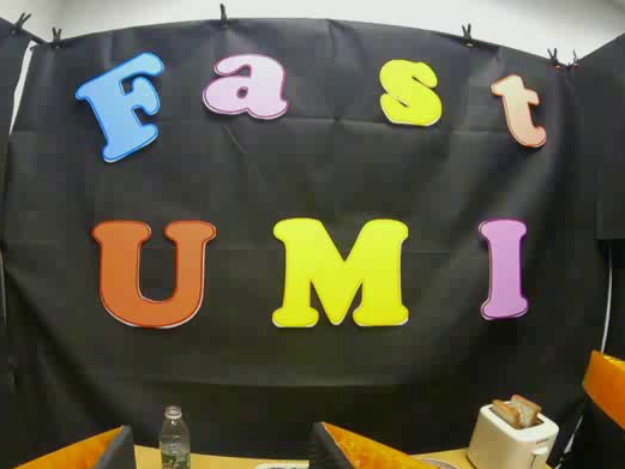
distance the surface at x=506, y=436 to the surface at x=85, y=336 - 39.7 inches.
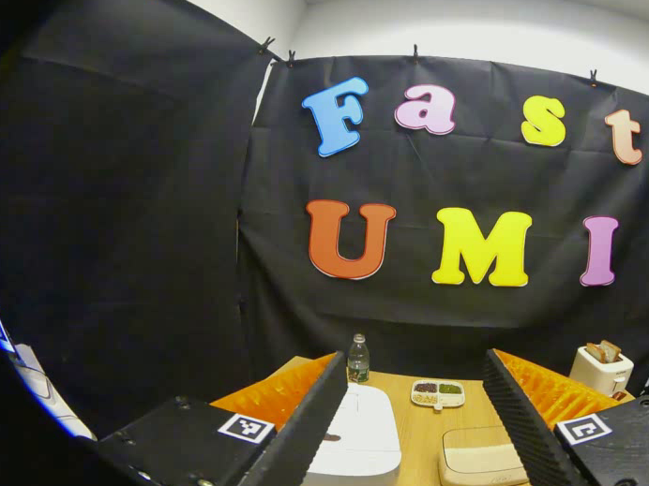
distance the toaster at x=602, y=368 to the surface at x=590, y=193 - 27.8 inches.
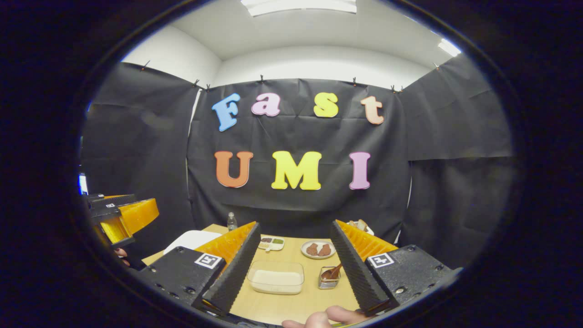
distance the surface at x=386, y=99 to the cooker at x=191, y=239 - 74.7 inches.
